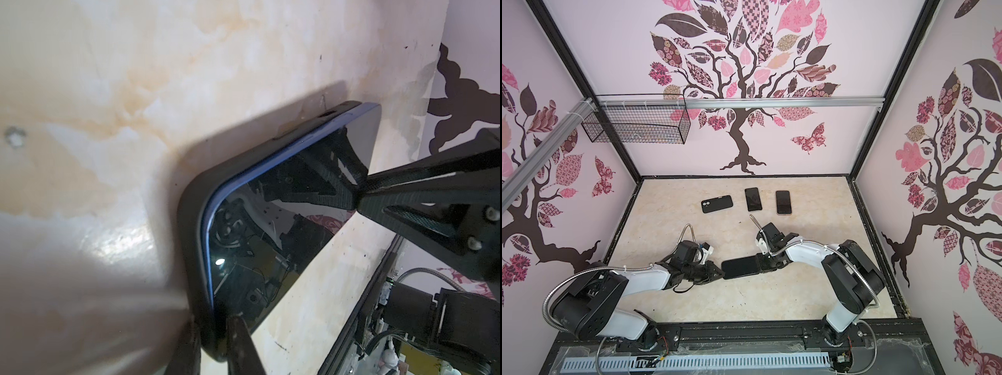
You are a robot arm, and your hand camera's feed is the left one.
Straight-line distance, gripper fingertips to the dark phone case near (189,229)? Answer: 43 millimeters.
